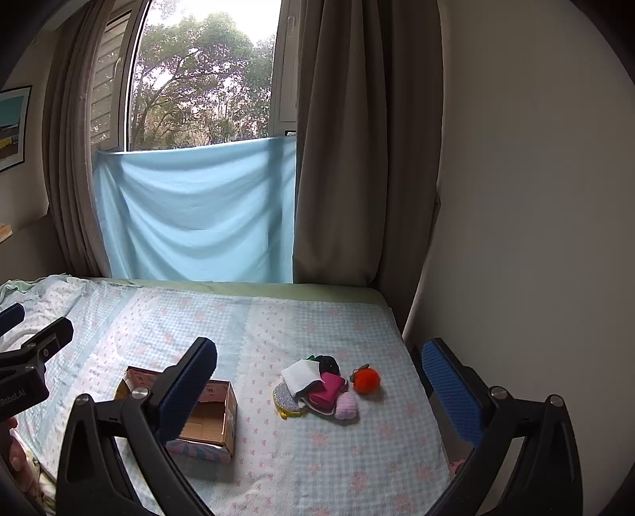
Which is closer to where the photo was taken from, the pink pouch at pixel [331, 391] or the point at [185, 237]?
The pink pouch at pixel [331, 391]
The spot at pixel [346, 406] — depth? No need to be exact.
523 millimetres
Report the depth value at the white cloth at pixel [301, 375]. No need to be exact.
596 millimetres
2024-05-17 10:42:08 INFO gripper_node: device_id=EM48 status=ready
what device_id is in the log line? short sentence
The device_id is EM48.
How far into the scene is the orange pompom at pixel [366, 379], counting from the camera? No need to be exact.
578 millimetres
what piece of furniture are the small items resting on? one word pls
Bed
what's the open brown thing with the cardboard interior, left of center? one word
Box
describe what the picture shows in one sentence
A gripper's jaws frame a bed by a curtained window, with an open cardboard box and a small pile of colorful soft items on the patterned sheet.
